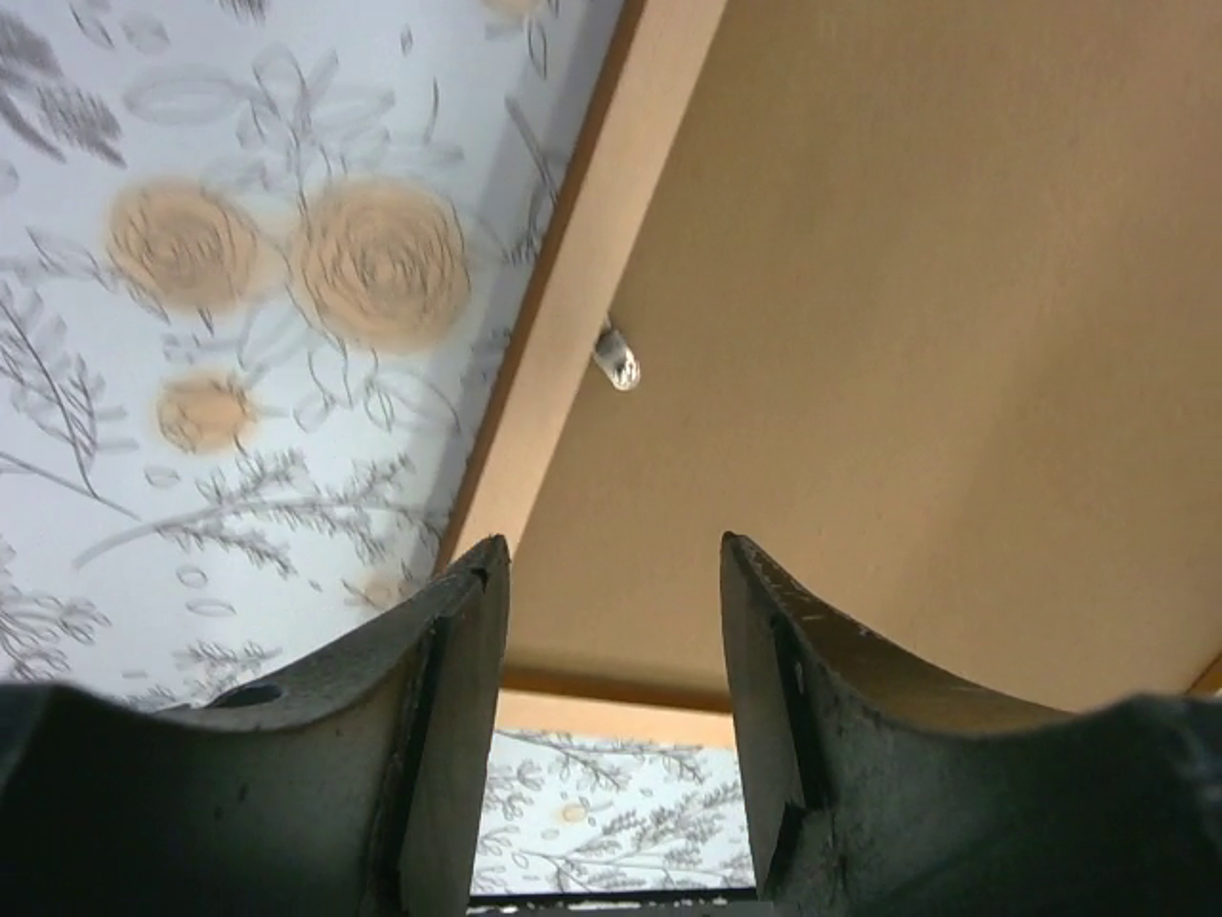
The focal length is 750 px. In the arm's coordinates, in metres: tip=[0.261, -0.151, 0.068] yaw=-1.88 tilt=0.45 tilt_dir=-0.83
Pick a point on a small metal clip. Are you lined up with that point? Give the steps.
Small metal clip: at (617, 362)
Going straight down, the gripper lands at: (562, 436)
Gap right in the picture ≈ 0.014 m
Gap up in the picture ≈ 0.021 m
Picture right, in the arm's axes = (cos(yaw), sin(yaw)) = (cos(-1.88), sin(-1.88)) = (-0.304, -0.953)
Picture up, in the arm's axes = (-sin(yaw), cos(yaw)) = (0.953, -0.304)
Move = gap right * picture right + gap up * picture up = 0.014 * (-0.304, -0.953) + 0.021 * (0.953, -0.304) = (0.016, -0.020) m
New position = tip + move = (0.261, -0.151) + (0.016, -0.020) = (0.277, -0.171) m
Length of the move = sqrt(0.016^2 + (-0.020)^2) = 0.026 m
Lined up (within 0.02 m)? 0.026 >= 0.02, so no
